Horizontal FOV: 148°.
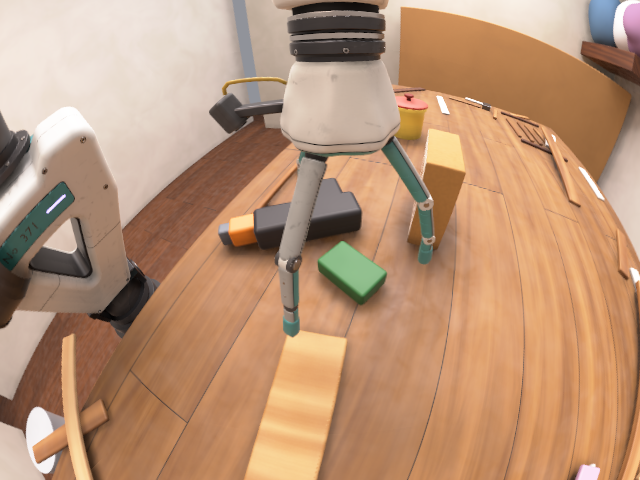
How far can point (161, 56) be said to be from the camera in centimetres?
138.5

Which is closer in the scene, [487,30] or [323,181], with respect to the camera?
[323,181]

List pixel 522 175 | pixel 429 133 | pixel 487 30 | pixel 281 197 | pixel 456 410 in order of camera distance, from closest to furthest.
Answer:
pixel 456 410, pixel 429 133, pixel 281 197, pixel 522 175, pixel 487 30

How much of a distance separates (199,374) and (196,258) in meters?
0.189

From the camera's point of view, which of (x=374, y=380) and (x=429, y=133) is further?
(x=429, y=133)

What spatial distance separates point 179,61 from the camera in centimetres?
157.3

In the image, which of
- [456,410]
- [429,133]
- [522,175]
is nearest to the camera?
[456,410]

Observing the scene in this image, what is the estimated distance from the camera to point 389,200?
0.430 metres

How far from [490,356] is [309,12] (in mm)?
364

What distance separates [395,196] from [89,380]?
1707 mm

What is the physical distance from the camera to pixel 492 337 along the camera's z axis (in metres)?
0.244

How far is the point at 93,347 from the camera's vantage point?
928 mm

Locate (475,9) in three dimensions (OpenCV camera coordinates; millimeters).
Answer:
(1168, -1731, 1004)

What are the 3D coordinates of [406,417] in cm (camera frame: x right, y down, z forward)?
(9.0, 18.4, 20.0)

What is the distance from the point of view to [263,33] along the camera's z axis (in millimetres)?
1777

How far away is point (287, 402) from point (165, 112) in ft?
7.768

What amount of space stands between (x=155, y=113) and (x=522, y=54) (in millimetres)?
2803

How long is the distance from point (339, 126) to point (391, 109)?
0.142ft

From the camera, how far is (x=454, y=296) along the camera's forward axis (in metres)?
0.291

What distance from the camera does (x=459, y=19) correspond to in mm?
931

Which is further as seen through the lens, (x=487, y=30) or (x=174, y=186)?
(x=174, y=186)

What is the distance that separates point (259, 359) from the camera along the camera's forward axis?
25.6 centimetres

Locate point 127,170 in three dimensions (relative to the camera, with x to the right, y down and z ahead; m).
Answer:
(-1.564, -0.565, 1.532)
